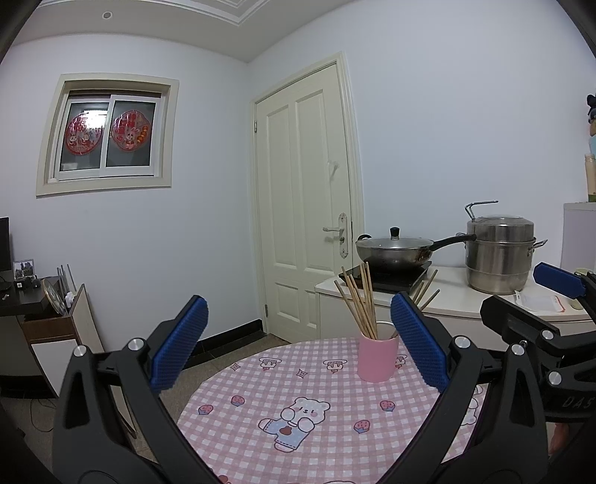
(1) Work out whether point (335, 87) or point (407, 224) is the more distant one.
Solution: Point (335, 87).
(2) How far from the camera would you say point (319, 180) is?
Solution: 1.39m.
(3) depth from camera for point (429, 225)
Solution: 0.96m.
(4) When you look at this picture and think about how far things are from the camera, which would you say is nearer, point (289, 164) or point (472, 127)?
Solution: Point (472, 127).
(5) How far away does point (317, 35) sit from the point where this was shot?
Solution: 1.25m.
